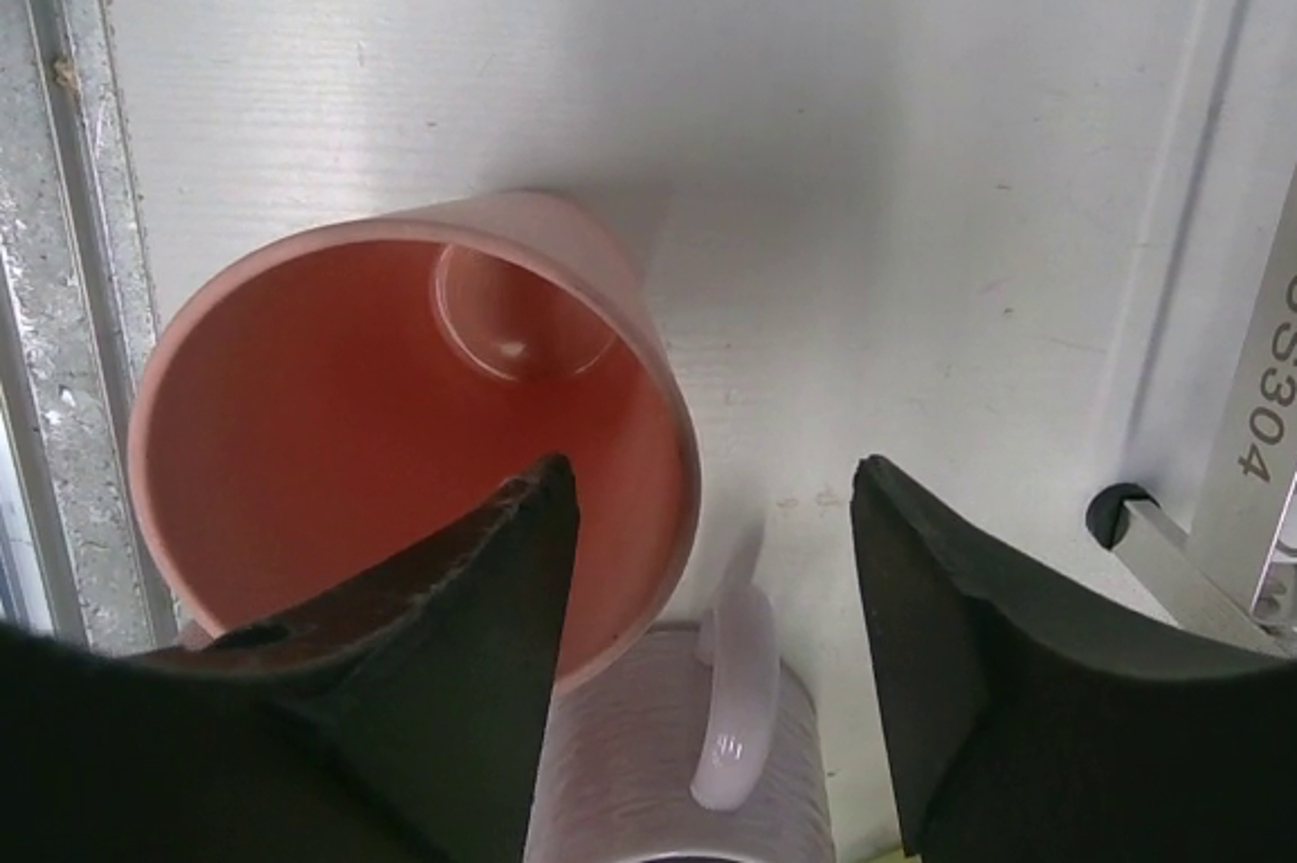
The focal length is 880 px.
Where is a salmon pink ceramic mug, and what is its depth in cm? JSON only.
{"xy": [342, 394], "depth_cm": 18.8}
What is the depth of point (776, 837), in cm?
22.9
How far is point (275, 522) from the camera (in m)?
0.158
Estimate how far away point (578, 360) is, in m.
0.262
